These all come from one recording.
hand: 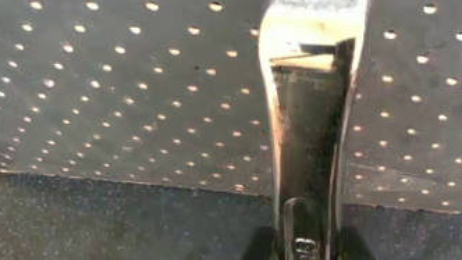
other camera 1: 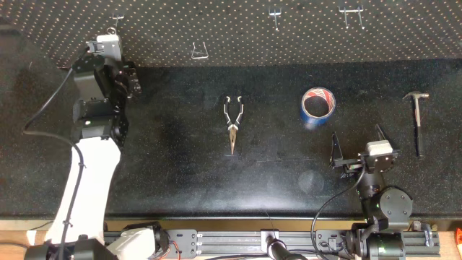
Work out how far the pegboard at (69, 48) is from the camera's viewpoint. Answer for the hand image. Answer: Estimated at 21.7cm.
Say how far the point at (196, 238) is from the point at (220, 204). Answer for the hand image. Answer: Roughly 2.6cm in a straight line.
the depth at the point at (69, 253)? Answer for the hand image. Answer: Looks like 33.1cm.
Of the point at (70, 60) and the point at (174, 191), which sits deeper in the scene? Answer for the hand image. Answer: The point at (174, 191) is further.
